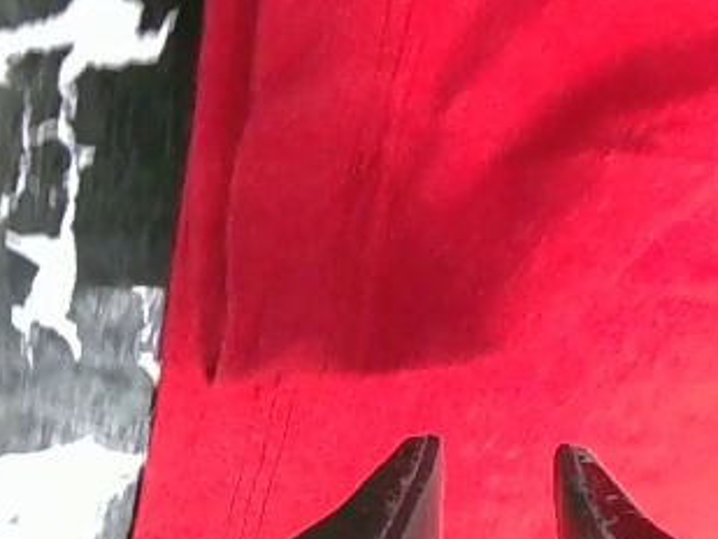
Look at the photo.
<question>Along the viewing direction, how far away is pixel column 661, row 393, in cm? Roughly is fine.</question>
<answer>20 cm.</answer>
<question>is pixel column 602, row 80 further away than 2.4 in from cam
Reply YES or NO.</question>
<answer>YES.</answer>
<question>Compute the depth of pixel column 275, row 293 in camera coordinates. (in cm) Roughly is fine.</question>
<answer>15 cm.</answer>
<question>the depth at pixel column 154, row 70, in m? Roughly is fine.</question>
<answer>0.13 m.</answer>
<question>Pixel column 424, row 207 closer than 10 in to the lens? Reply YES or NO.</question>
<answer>YES.</answer>
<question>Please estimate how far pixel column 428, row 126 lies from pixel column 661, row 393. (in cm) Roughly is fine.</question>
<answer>9 cm.</answer>
